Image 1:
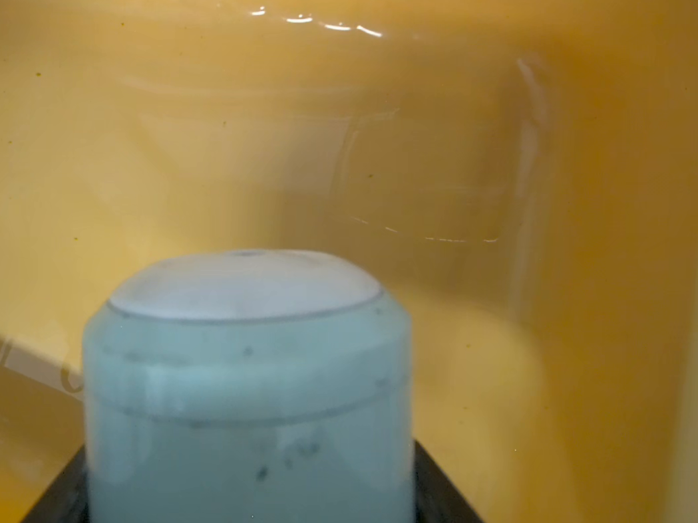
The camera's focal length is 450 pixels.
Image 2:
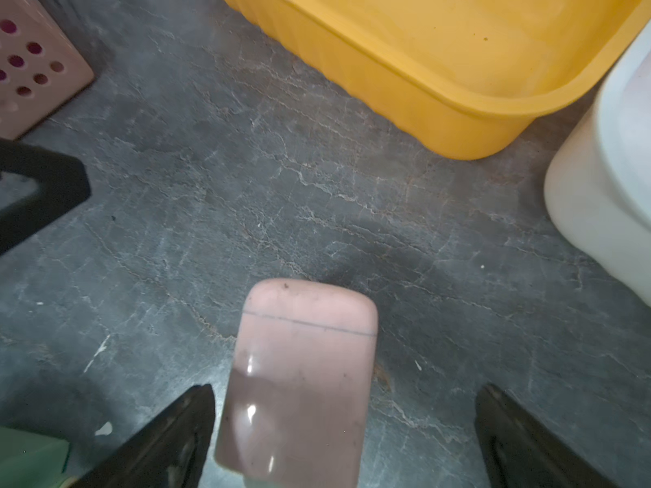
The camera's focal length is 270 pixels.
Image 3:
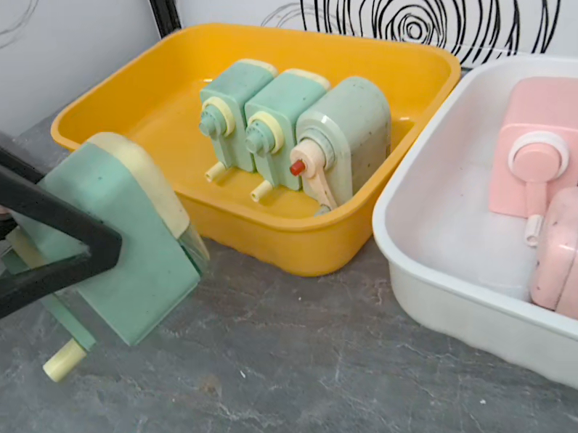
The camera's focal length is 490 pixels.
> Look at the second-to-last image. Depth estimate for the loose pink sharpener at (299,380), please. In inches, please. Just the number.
3.9
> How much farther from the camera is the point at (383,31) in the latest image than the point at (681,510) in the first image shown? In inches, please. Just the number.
21.5
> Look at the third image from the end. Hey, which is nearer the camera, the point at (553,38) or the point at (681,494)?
point at (681,494)
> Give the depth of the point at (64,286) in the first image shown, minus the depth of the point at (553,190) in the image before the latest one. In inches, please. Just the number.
1.3
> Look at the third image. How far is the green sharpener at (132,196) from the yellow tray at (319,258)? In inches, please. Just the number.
6.8
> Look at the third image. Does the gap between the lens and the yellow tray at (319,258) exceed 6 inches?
Yep
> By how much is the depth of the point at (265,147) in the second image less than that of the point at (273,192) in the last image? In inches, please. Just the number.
9.7
